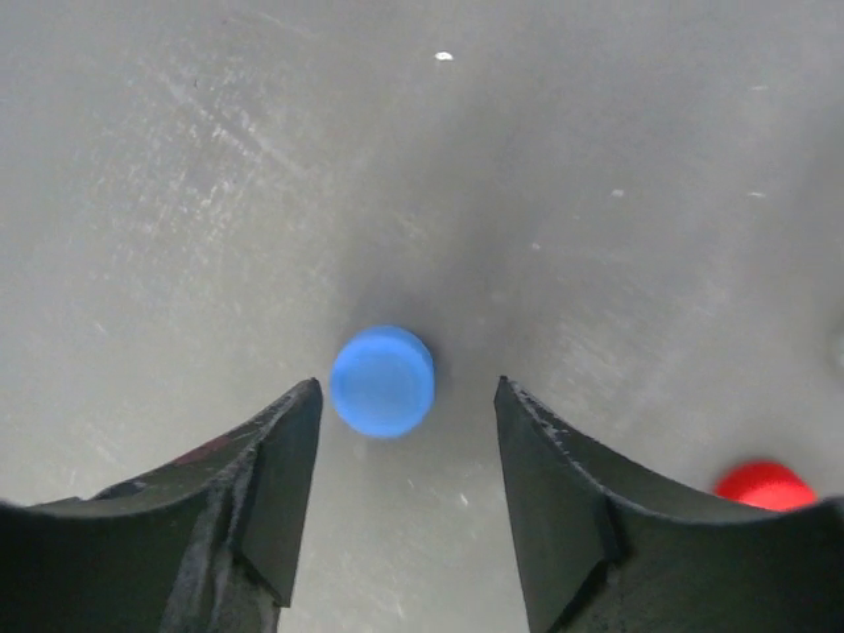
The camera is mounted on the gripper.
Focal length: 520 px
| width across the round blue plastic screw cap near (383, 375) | 3.2 cm |
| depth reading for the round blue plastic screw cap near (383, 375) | 15.9 cm |
